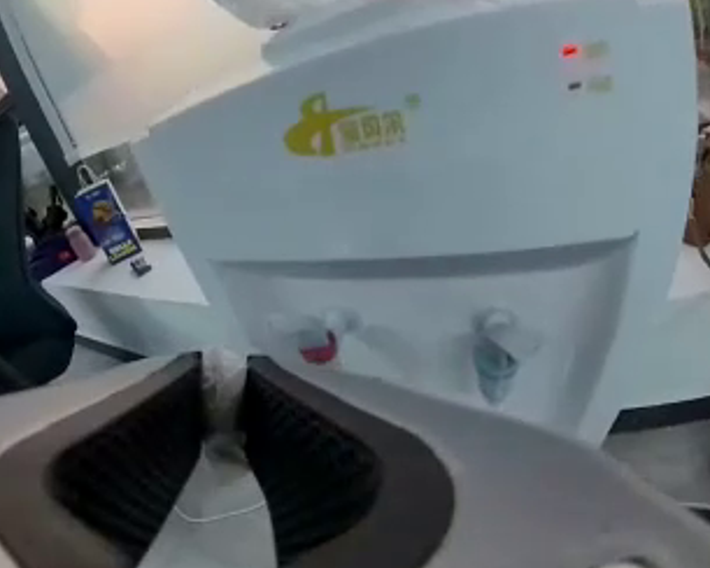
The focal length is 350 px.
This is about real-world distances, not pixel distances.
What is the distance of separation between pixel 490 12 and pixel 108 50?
1087 millimetres

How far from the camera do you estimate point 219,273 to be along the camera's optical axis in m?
0.24

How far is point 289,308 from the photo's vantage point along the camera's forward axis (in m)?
0.27

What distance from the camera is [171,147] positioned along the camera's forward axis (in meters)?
0.17

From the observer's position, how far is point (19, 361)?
587mm

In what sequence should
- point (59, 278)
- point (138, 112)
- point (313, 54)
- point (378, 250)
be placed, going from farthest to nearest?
point (59, 278)
point (138, 112)
point (378, 250)
point (313, 54)

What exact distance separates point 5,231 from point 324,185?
2.794 feet

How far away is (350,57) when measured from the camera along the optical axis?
0.400ft

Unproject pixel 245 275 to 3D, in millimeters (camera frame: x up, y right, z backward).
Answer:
(4, -74, -240)

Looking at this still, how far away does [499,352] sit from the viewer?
0.648ft

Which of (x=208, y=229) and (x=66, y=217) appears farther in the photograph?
(x=66, y=217)

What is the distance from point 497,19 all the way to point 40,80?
1433 mm

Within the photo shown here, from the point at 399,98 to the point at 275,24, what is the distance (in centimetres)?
13.2

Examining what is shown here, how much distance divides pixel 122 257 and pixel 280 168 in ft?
3.54

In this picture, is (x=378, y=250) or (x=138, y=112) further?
(x=138, y=112)

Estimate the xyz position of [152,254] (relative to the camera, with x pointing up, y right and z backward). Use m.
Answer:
(0.069, -0.624, -0.985)

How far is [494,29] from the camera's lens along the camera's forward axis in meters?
0.11

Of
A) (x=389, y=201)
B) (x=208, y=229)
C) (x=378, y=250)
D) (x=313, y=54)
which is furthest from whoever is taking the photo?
(x=208, y=229)

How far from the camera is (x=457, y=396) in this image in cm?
31.0

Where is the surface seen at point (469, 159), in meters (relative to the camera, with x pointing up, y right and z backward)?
(0.047, 0.048, -0.142)

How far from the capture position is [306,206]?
0.17 meters

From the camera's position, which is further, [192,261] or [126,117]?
[126,117]

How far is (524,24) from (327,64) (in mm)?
75
